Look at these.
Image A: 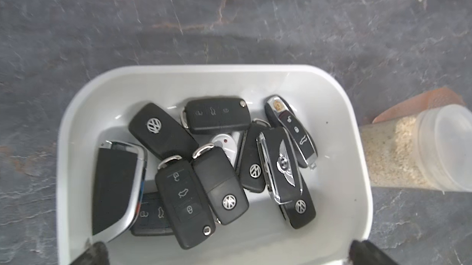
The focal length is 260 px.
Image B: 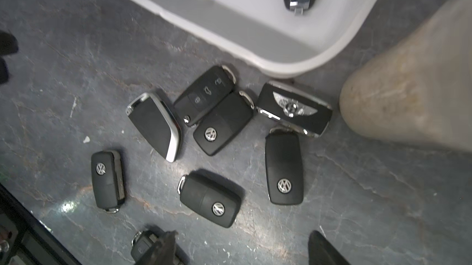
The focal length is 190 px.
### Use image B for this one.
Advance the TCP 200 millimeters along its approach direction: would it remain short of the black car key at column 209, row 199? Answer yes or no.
No.

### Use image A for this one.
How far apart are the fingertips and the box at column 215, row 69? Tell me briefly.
141 millimeters away.

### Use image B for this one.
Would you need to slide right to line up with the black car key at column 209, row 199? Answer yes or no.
No.

